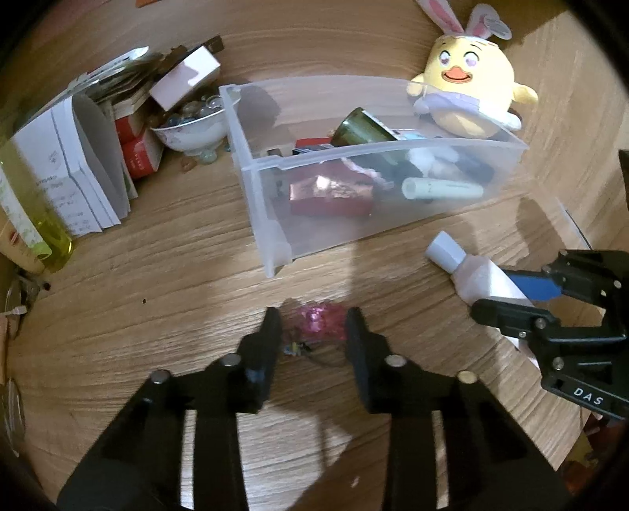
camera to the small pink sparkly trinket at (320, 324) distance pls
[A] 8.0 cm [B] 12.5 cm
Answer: B
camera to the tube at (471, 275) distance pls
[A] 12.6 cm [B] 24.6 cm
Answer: A
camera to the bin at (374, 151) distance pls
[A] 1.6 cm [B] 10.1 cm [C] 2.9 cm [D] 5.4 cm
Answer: B
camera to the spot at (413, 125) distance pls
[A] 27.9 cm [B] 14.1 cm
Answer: A
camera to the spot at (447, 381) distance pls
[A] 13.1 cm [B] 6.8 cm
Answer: B
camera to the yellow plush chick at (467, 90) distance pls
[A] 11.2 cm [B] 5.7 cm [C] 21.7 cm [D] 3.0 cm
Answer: C
